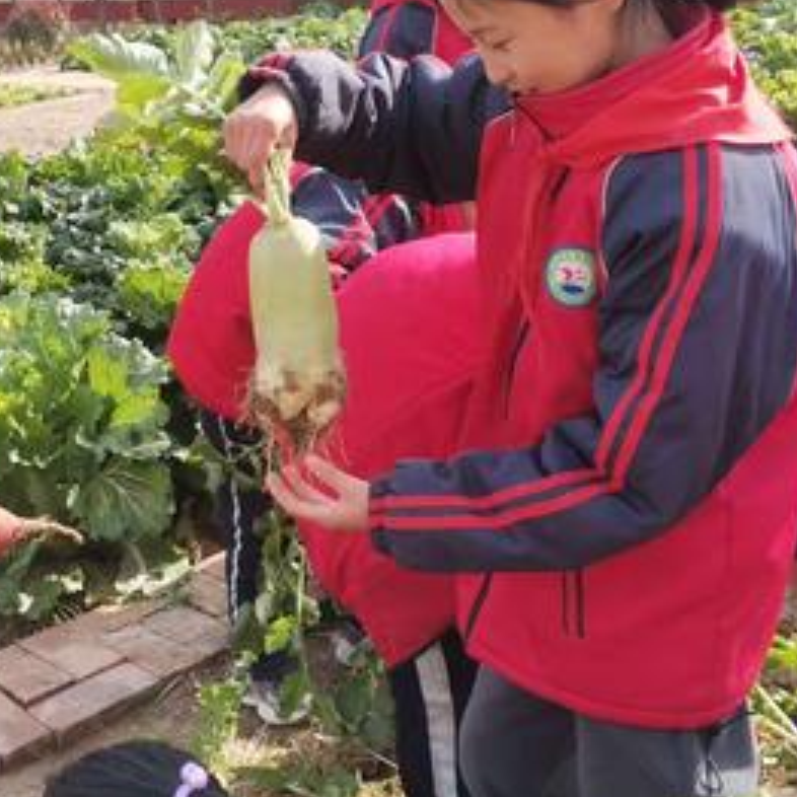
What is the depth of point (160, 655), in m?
3.438
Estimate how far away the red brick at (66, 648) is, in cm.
351.8
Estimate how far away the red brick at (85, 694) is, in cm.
325.4
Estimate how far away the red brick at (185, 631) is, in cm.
356.1
